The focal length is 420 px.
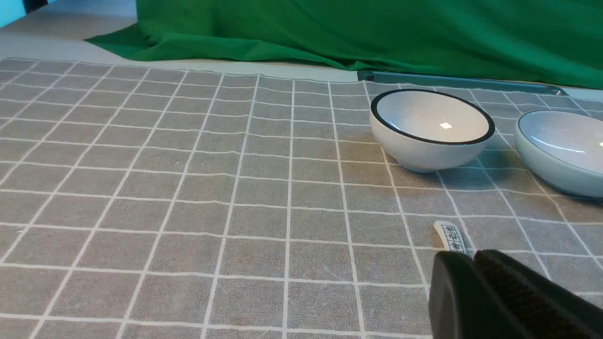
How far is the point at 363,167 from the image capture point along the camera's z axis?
413 mm

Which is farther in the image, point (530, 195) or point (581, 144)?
point (581, 144)

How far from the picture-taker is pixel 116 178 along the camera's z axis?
37.0 centimetres

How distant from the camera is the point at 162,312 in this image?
0.267 m

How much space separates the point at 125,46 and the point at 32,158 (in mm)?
273

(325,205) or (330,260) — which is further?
(325,205)

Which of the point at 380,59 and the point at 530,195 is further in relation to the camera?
the point at 380,59

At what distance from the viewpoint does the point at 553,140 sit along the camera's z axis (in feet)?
1.478

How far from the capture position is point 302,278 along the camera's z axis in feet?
0.969

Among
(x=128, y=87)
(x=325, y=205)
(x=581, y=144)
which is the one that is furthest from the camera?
(x=128, y=87)

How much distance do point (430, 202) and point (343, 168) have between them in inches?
3.42

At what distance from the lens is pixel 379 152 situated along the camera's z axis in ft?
1.437

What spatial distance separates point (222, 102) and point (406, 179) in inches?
9.24

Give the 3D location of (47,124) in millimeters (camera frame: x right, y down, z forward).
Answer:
(-258, -51, 433)

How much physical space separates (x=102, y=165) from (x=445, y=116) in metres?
0.333

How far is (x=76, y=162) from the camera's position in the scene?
0.385 metres

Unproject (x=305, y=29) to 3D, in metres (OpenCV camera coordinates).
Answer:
(0.004, -0.206, 0.603)

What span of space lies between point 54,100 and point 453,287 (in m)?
0.498

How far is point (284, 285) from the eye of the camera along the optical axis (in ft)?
0.950

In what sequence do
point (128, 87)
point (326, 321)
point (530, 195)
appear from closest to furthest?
point (326, 321)
point (530, 195)
point (128, 87)

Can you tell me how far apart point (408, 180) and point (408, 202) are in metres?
0.033

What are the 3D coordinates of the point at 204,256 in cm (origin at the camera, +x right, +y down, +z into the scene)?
(-7.0, 5.9, 30.6)

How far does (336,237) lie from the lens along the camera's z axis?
1.084ft
